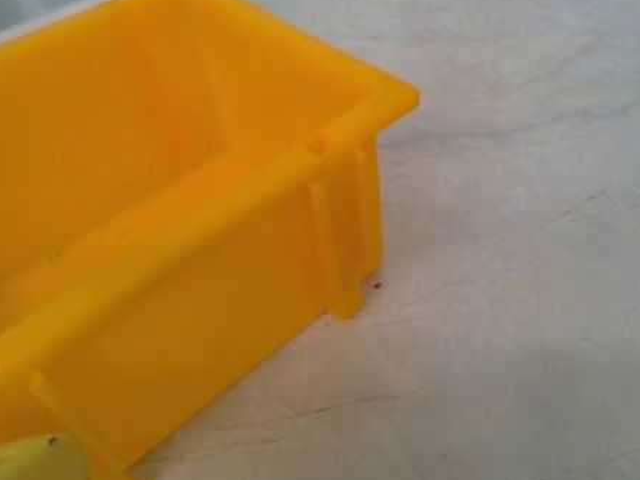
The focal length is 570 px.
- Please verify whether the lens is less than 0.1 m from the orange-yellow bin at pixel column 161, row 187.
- nope
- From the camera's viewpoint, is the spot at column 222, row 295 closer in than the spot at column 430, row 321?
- yep
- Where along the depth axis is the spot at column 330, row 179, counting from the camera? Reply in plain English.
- The z-distance from the camera to the spot at column 330, row 179 is 0.151 m.
